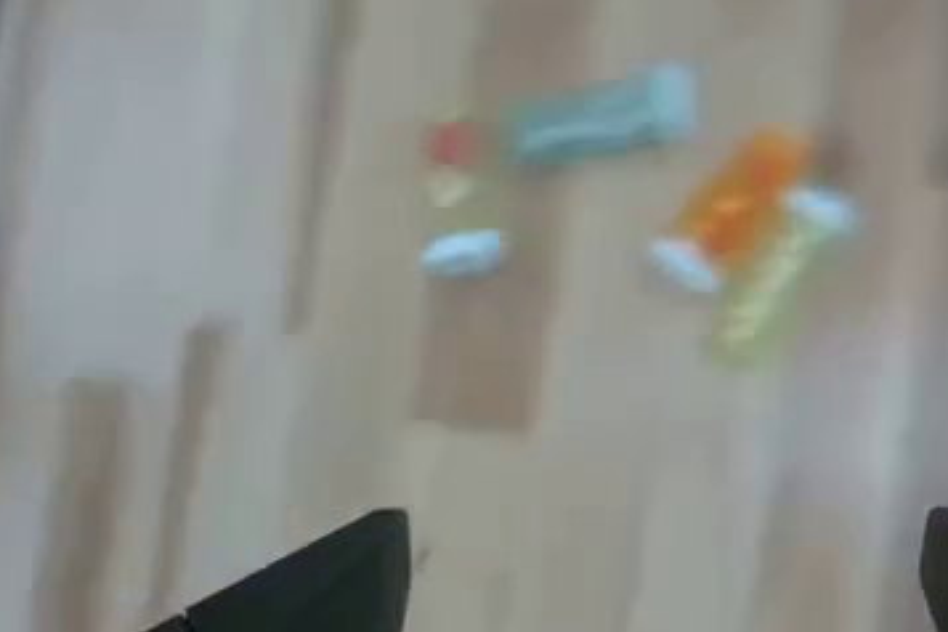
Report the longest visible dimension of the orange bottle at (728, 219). 66 millimeters.
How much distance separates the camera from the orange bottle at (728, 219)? 312 millimeters.
